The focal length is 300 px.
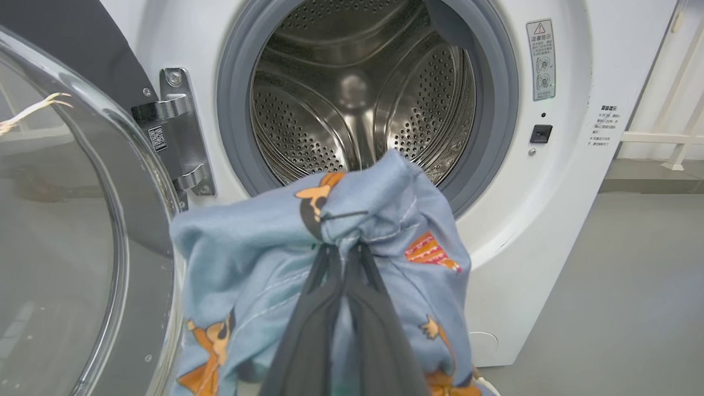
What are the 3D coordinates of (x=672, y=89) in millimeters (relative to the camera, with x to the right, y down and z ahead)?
(1295, -440, 1129)

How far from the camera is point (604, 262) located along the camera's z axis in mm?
830

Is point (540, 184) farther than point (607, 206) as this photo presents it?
No

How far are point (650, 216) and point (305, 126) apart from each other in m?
1.29

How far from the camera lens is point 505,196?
37.7cm

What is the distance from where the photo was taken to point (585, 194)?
364 mm

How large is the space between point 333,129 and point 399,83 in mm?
163

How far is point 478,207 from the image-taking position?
0.39m

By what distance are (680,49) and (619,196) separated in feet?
1.99

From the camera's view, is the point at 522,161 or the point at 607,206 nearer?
the point at 522,161

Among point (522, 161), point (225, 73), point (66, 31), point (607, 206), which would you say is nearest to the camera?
point (66, 31)

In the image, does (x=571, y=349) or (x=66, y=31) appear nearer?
(x=66, y=31)

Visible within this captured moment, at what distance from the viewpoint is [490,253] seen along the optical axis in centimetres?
40.3

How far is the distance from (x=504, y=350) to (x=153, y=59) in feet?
2.12

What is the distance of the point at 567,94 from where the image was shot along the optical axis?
1.038ft

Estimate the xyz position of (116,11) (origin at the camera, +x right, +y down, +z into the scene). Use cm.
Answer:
(-19.7, -15.6, 23.7)

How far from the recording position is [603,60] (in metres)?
0.29

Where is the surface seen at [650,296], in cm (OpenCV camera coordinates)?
(74.4, 24.6, 71.6)

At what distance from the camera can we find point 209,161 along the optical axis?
321 millimetres

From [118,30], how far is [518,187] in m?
0.42

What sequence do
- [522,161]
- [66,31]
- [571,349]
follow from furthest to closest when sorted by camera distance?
[571,349] > [522,161] > [66,31]

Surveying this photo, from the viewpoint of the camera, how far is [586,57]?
0.942 ft

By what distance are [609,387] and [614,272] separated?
393 millimetres
